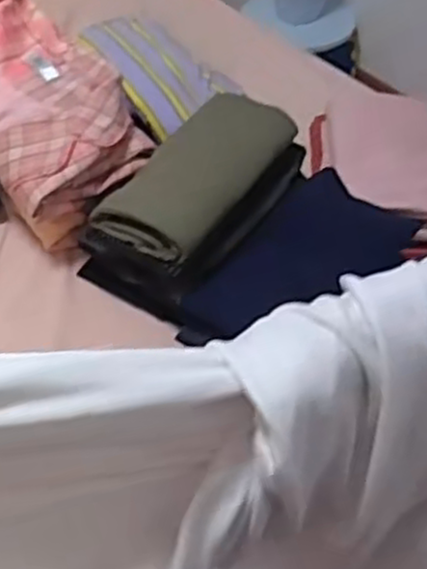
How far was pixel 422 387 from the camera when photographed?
1.590ft

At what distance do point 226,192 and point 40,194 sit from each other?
0.220 metres

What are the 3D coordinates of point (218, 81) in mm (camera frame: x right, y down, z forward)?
(2, -293, 1118)

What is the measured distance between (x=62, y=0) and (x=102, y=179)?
765 millimetres

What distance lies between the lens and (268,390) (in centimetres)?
42.7

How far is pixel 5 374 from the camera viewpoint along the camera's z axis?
406 millimetres

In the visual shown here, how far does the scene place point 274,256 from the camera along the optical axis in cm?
84.7

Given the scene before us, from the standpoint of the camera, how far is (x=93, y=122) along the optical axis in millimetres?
903

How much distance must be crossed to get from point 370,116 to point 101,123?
406mm

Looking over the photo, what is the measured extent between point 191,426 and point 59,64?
0.678 m

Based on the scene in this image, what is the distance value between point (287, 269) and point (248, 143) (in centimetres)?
18.9

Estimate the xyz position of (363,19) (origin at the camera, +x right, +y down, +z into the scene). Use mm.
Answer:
(372, -675, 2048)

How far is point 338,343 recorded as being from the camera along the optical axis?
0.449m

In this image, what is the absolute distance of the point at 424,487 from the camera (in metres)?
0.551

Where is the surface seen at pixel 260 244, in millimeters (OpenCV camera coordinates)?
(49, -44, 857)

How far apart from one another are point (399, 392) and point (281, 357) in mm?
84

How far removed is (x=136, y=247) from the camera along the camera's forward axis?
2.777 ft

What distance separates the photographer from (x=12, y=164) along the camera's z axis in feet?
2.940
